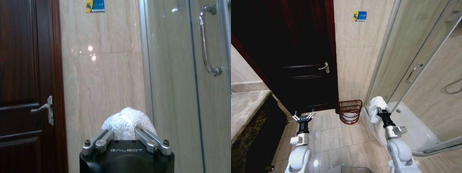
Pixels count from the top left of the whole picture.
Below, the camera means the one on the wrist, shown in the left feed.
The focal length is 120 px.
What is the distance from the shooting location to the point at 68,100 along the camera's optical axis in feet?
2.294

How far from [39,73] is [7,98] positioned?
0.229 meters

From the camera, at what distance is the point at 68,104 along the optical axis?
698mm

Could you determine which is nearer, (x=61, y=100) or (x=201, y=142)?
(x=201, y=142)

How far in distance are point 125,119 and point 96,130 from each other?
56.9 centimetres

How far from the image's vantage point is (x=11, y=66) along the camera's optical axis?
76.5 centimetres

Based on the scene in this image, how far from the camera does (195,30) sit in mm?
374

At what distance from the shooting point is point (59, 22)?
707 millimetres

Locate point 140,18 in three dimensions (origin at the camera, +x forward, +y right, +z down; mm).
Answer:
(762, 155, -342)

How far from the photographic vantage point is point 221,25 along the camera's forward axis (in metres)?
0.329

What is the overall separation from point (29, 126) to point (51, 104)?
0.176 meters

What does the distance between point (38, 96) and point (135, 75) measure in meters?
0.641

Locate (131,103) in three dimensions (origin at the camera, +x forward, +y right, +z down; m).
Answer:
(0.742, 0.094, 0.073)

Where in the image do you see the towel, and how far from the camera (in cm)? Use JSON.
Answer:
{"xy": [127, 123], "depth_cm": 17.6}

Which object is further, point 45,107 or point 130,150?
point 45,107

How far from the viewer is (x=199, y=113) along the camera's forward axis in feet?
1.244

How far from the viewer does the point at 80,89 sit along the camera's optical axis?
710 mm
